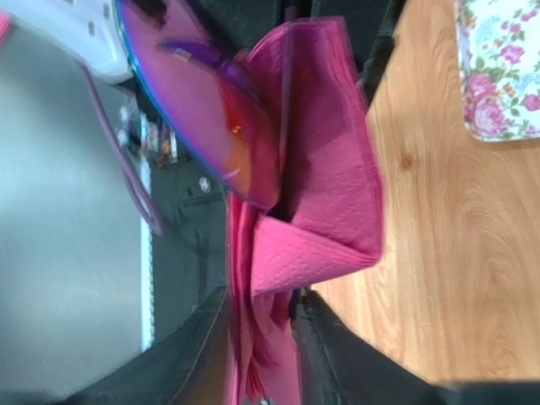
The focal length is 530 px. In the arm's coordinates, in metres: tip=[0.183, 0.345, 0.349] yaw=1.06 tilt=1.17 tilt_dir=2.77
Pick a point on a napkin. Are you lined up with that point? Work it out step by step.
Napkin: at (300, 245)
Going straight down, the gripper lands at: (390, 352)
Gap right in the picture ≈ 0.017 m (measured parallel to the ground, though from here the point appears left of the landing spot)
Gap up in the picture ≈ 0.009 m
Picture right, in the arm's axes = (cos(yaw), sin(yaw)) = (cos(1.06), sin(1.06)) = (0.489, 0.872)
Picture up, in the arm's axes = (-sin(yaw), cos(yaw)) = (-0.872, 0.489)
Move = gap right × picture right + gap up × picture up = 0.017 × (0.489, 0.872) + 0.009 × (-0.872, 0.489) = (0.000, 0.019) m
New position = tip + move = (0.183, 0.345) + (0.000, 0.019) = (0.183, 0.364) m
Distance to move = √(0.000² + 0.019²) = 0.019 m
Lined up (within 0.02 m)? 0.019 < 0.02, so yes
